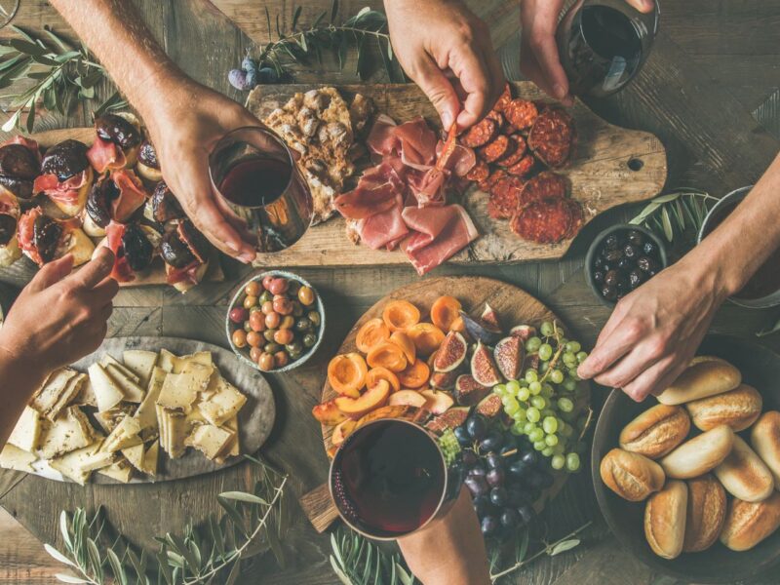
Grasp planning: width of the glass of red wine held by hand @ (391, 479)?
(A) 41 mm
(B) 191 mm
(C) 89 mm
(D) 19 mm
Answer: (C) 89 mm
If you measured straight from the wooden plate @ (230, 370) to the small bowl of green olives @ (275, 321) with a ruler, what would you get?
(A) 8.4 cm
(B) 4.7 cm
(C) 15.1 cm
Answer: (A) 8.4 cm
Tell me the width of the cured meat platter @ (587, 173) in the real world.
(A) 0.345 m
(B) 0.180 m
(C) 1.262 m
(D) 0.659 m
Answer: (B) 0.180 m
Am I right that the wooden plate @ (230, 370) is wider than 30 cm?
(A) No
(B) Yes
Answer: (A) No
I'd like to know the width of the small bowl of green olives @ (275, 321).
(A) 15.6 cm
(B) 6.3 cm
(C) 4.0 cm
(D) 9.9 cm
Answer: (D) 9.9 cm
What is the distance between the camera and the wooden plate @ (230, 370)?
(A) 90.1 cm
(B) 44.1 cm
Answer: (A) 90.1 cm
